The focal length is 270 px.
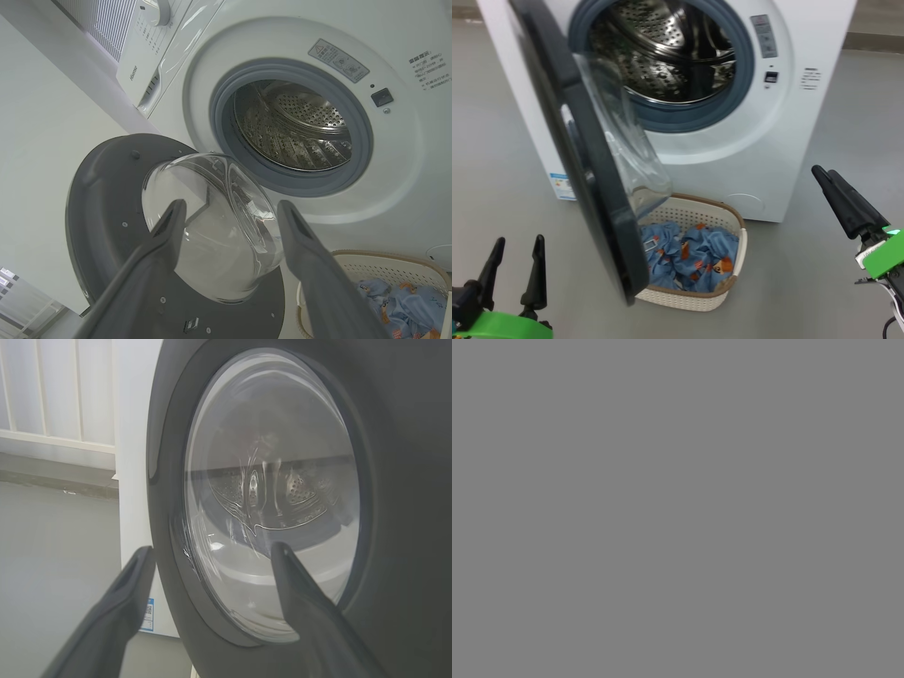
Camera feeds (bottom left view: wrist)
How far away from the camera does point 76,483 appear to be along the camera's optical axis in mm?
1229

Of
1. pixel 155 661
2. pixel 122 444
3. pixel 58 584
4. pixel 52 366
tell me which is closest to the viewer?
pixel 122 444

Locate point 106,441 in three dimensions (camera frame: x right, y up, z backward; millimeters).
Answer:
(-561, 314, -1245)

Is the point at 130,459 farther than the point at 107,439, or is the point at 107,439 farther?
the point at 107,439

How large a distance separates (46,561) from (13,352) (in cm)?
91.2

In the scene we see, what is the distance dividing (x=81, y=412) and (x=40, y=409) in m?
0.189

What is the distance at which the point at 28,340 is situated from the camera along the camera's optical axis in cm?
103.9

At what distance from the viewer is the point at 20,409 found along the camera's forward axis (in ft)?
3.852

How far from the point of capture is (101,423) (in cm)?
120.5

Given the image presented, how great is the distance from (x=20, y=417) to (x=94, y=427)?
1.132 ft

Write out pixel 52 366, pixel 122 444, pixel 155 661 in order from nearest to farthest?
pixel 122 444 < pixel 155 661 < pixel 52 366

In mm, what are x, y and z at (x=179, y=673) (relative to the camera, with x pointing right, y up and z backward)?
(-99, -353, -580)

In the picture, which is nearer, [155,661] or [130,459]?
[130,459]

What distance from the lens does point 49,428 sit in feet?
3.986

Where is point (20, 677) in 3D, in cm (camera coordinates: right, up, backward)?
(-40.9, -33.8, -51.8)

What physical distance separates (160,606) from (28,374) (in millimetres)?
1177

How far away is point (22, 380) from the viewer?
111.5cm

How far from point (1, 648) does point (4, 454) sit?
45.71 inches

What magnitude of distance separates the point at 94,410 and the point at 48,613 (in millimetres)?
878

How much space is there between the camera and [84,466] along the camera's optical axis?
4.418 feet

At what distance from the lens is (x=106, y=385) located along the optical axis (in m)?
1.123

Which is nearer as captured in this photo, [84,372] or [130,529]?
[130,529]

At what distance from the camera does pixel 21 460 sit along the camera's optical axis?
1306 mm
